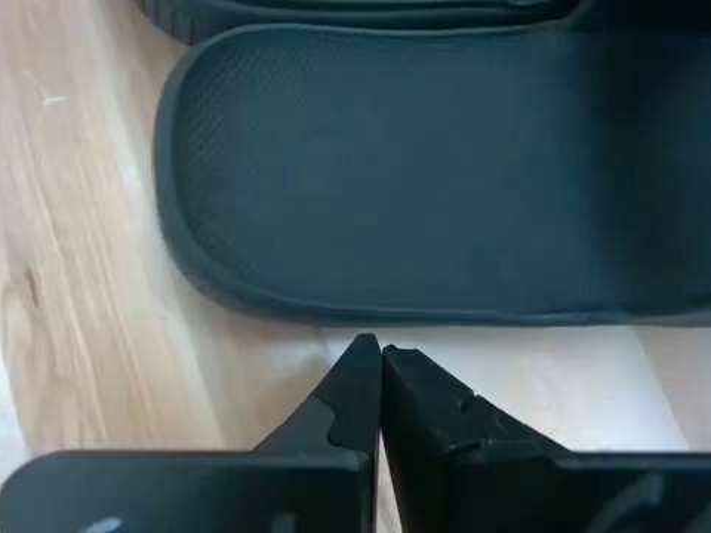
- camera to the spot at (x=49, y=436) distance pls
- Somewhere near 11.1 cm.
